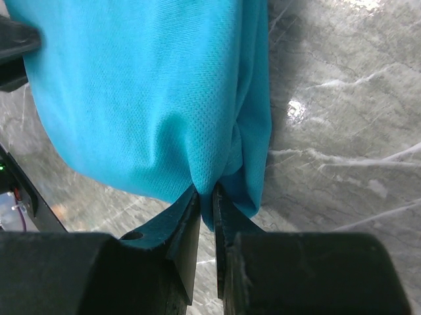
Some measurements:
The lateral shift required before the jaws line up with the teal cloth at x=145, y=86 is 0.03 m to the left.
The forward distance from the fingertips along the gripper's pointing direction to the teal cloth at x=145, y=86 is 0.04 m.
